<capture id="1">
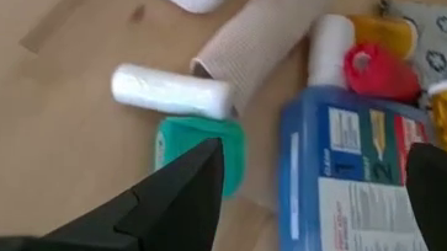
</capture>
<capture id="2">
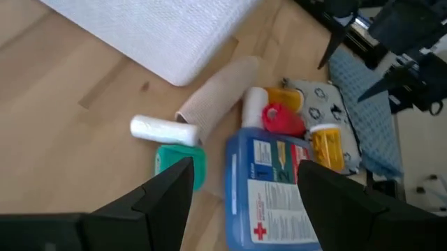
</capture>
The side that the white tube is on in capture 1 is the left.
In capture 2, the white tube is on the left.
